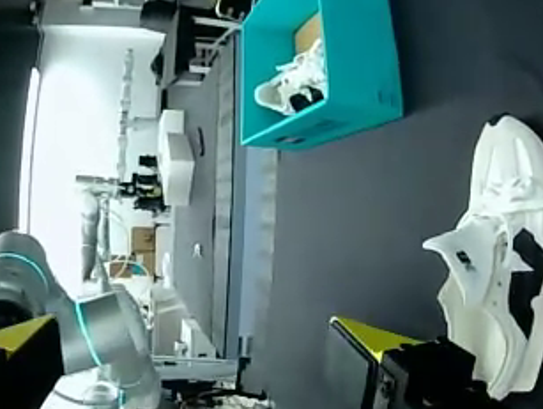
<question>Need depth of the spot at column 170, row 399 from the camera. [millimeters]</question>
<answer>Estimated at 2324 mm.</answer>
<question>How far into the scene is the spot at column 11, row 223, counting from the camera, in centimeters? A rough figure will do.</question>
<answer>It's 404 cm away.</answer>
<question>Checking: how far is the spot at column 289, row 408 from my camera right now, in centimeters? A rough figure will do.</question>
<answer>Approximately 81 cm.</answer>
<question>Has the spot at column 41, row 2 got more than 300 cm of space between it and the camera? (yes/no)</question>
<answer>Yes.</answer>
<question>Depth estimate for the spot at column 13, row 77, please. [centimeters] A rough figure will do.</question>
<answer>About 392 cm.</answer>
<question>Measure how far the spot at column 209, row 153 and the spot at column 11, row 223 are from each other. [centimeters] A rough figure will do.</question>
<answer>That's roughly 392 cm.</answer>
